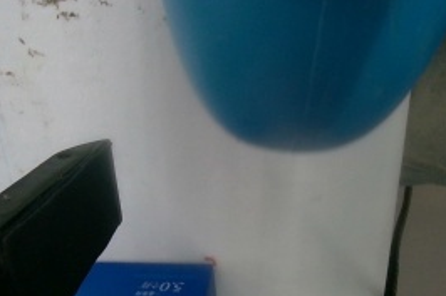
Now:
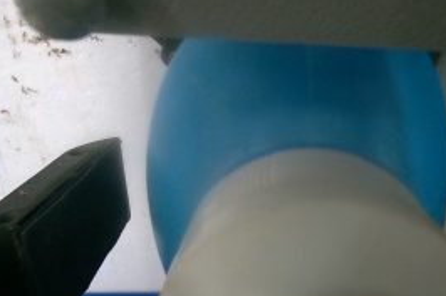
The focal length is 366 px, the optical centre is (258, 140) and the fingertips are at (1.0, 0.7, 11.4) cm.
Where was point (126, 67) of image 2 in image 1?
[134, 33]
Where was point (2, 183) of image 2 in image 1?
[3, 146]
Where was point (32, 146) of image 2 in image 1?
[36, 110]
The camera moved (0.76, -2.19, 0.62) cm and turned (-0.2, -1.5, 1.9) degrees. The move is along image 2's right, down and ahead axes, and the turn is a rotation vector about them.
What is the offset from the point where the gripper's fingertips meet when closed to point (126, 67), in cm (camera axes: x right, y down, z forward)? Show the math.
Match in image 1: (134, 33)
Lens distortion: small
With the camera's turn undone = (134, 33) rotated by (0.2, 1.5, -1.9) degrees = (141, 37)
Parallax in y = 37 - 67 = -30 px
Pixels from centre = 37 - 140 = -103 px
Depth = (focal length * move down - pixels from centre * move ahead) / parallax = (366 * (-2.19) - (-103) * 0.62) / (-30) = (-801.54 - (-63.86)) / (-30) = -737.68 / (-30) = 24.6 cm
Right of the camera = (x - centre x) * depth / focal length = (126 - 258) * 24.6 / 366 = -8.9 cm
Down from the camera = (y - centre y) * depth / focal length = (67 - 140) * 24.6 / 366 = -4.9 cm
From the fingertips = (right, down, depth) - fingertips = (-8.9, -4.9, 24.6) - (1.0, 0.7, 11.4) = (-9.9, -5.6, 13.2) cm
Between the fingers? no
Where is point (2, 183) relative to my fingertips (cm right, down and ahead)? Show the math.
Match in image 1: (3, 146)
Lens distortion: small
With the camera's turn undone = (3, 146) rotated by (0.2, 1.5, -1.9) degrees = (17, 153)
Parallax in y = 153 - 183 = -30 px
Pixels from centre = 153 - 140 = 13 px
Depth = (focal length * move down - pixels from centre * move ahead) / parallax = (366 * (-2.19) - 13 * 0.62) / (-30) = (-801.54 - 8.06) / (-30) = -809.6 / (-30) = 27.0 cm
Right of the camera: about -19.1 cm
Down from the camera: about 3.2 cm
From the fingertips = (right, down, depth) - fingertips = (-19.1, 3.2, 27.0) - (1.0, 0.7, 11.4) = (-20.1, 2.5, 15.6) cm
Between the fingers? no
